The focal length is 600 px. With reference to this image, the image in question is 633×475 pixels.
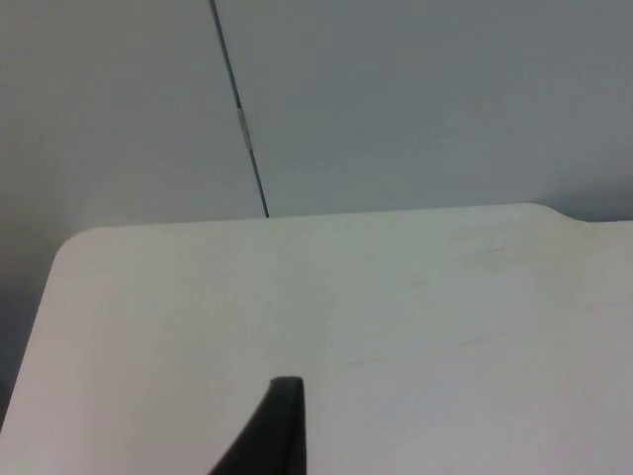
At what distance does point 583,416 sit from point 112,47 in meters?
0.45

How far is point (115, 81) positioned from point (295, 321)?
0.814 feet

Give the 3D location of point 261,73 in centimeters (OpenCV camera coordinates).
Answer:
(-4.5, -13.3, 46.3)

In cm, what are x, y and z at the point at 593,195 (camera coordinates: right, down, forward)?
(26.8, -5.2, 59.9)

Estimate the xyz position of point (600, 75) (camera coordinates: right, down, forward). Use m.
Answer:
(0.217, -0.134, 0.473)

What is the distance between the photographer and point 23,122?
1.638 ft

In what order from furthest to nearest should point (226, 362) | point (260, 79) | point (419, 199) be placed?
point (419, 199) → point (226, 362) → point (260, 79)

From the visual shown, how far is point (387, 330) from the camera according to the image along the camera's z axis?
535 millimetres

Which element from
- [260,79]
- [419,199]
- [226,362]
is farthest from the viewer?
[419,199]

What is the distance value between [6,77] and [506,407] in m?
0.46

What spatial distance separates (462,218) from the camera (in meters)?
0.61

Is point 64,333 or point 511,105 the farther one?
point 64,333

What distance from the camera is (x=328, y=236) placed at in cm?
60.5

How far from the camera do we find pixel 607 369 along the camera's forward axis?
0.50m

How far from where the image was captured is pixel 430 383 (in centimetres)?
50.3

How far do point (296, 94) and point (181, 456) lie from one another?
0.981ft

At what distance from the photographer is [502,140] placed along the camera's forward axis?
53.2cm

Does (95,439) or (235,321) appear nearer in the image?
(95,439)

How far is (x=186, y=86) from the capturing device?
0.47m

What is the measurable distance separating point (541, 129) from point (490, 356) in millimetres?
199

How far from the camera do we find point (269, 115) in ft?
1.64

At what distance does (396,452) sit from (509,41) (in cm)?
31.9
